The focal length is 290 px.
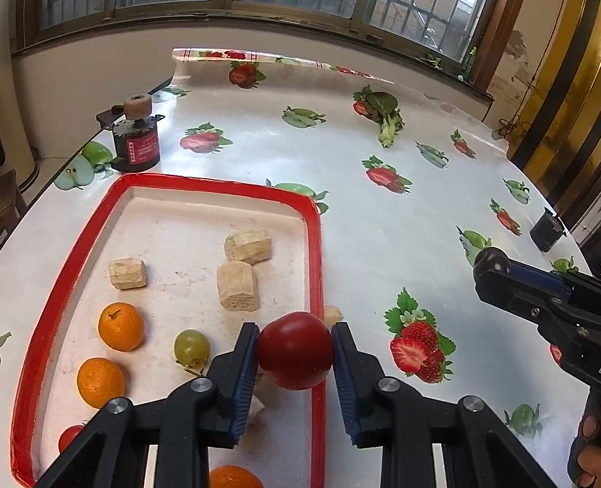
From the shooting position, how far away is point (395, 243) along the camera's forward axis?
309 mm

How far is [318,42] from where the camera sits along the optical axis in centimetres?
103.6

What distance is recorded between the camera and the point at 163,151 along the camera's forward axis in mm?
340

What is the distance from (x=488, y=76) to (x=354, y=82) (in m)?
1.075

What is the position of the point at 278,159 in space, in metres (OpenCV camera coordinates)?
(-0.029, -0.114, 0.371)

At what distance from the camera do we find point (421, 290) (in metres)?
0.271

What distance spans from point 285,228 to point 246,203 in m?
0.048

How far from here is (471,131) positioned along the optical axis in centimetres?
61.6

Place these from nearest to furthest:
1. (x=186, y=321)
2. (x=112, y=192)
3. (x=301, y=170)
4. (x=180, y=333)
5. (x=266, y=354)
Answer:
(x=266, y=354), (x=180, y=333), (x=186, y=321), (x=112, y=192), (x=301, y=170)

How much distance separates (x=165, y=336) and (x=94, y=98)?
1.669 metres

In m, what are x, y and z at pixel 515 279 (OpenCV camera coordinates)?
(0.115, 0.017, 0.119)

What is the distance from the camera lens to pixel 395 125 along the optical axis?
1.697ft

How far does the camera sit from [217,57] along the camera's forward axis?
422 mm

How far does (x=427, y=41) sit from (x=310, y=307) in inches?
63.52

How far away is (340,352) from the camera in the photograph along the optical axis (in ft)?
0.318

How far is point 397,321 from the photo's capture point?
241 millimetres

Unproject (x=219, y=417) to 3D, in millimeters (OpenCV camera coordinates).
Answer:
(-22, 48, 67)

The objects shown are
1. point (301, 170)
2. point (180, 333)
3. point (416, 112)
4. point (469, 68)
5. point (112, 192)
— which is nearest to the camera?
point (180, 333)

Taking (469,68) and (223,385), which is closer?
(223,385)

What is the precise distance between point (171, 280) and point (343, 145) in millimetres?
339

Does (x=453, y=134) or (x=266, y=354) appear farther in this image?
(x=453, y=134)

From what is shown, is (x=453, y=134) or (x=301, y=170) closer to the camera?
(x=301, y=170)

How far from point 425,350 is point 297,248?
0.154 meters
